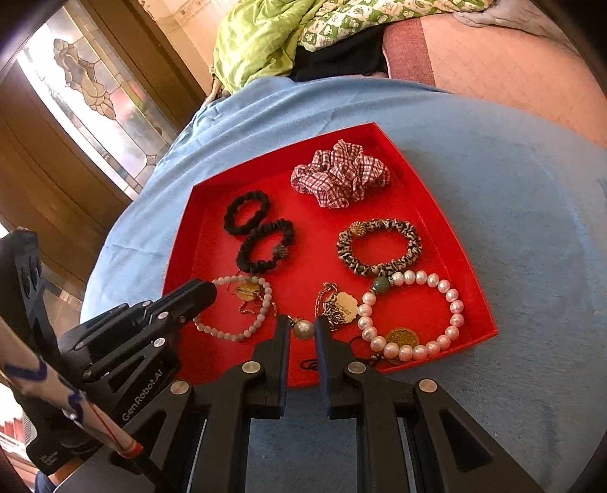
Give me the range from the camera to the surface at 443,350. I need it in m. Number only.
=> 0.113
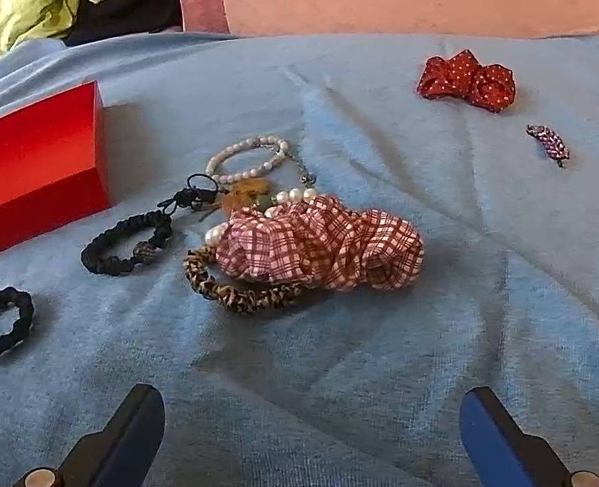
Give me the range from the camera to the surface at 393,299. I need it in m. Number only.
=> 0.205
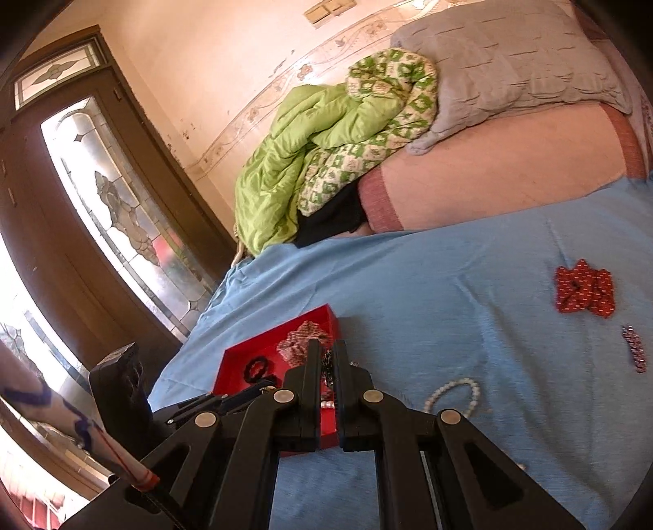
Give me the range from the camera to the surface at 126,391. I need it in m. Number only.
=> 0.123
